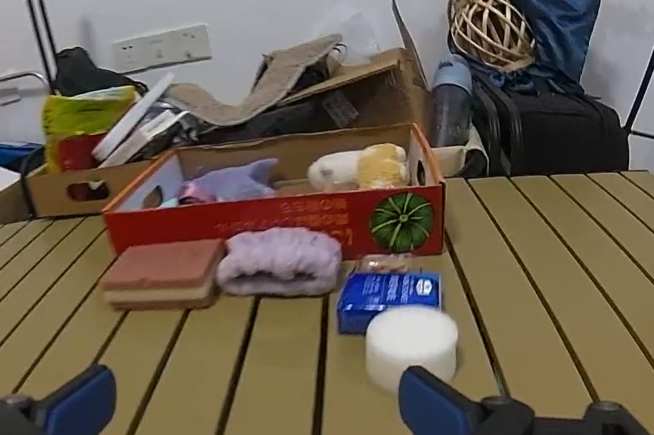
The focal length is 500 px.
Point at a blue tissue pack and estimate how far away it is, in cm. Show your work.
Pixel: (367, 295)
Endpoints: (338, 302), (440, 302)
Size in the image = 440 - 338 = 102 px
Physical size: about 7.5 cm
Depth = focal length * physical size / size in the image = 500 * 7.5 / 102 = 36.8 cm
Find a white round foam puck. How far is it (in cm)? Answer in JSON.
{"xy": [405, 338], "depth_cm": 29.6}
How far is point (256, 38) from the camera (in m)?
1.128
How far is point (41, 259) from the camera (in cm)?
59.9
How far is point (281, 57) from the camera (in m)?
0.848
